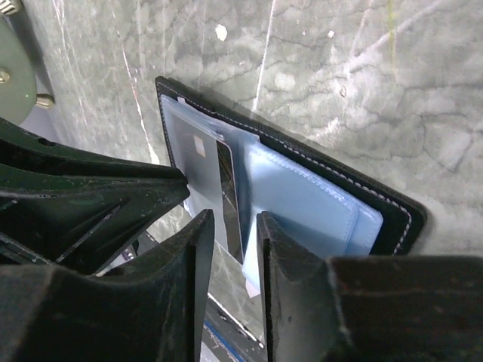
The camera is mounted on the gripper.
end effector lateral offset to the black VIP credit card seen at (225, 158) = Left: 0.7 centimeters
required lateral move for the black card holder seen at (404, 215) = Right
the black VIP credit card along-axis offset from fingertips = 1.6 centimeters
